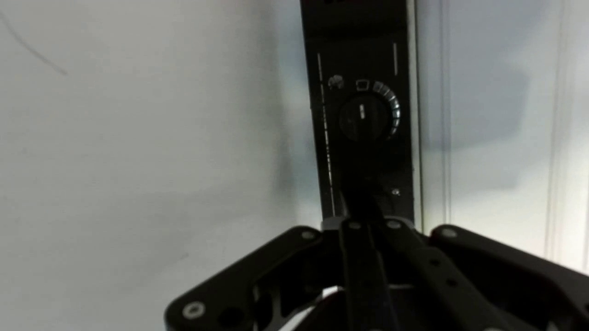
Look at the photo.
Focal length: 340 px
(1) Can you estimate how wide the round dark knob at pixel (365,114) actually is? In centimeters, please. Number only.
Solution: 2.5
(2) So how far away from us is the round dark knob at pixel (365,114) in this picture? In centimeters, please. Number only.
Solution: 16.9
